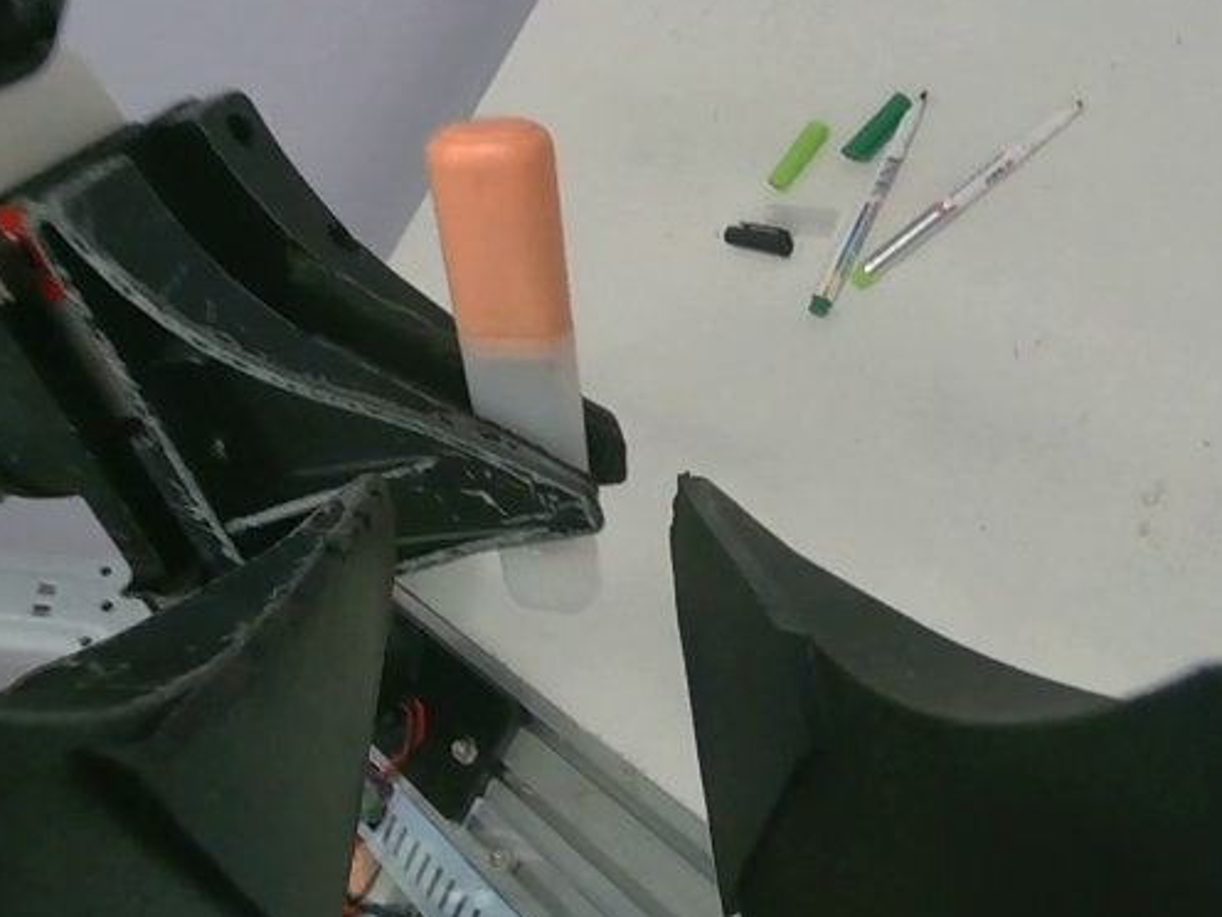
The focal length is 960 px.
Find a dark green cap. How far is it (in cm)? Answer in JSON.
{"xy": [878, 126], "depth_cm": 50.7}
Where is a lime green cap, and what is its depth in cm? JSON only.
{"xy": [801, 154], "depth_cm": 53.3}
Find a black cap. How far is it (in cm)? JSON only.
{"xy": [757, 240], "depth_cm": 52.5}
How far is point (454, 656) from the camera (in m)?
0.540
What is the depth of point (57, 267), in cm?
17.5
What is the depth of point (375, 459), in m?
0.203
